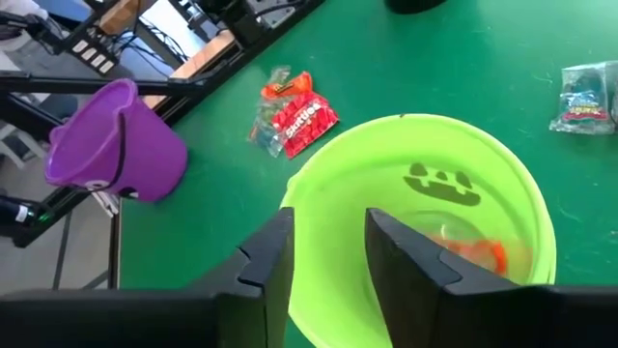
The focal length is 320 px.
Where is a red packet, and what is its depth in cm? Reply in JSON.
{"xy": [307, 117], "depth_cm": 39.9}
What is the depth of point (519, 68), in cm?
30.4
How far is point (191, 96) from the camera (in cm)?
56.9
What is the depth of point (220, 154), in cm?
47.1
